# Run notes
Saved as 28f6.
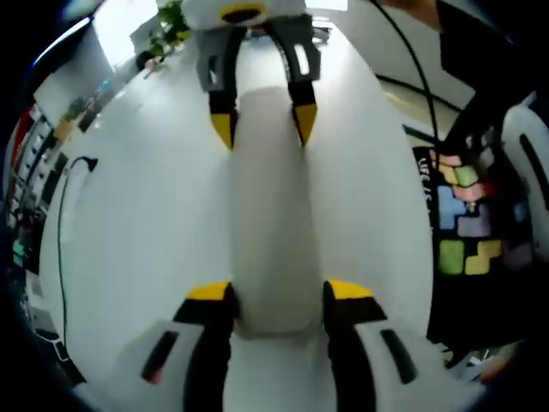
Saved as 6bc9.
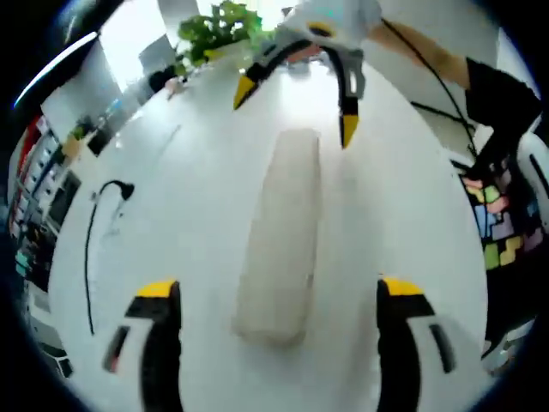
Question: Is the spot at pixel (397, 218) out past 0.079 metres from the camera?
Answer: Yes

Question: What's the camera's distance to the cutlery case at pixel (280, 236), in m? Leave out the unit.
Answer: 0.149

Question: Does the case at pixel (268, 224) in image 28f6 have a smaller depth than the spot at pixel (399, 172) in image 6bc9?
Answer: Yes

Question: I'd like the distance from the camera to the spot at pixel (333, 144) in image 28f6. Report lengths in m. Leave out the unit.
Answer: 0.177

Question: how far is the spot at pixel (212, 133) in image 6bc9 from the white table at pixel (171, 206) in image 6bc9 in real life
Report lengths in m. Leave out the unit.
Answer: 0.162

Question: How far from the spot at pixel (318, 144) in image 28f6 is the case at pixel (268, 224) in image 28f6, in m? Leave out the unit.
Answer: 0.111

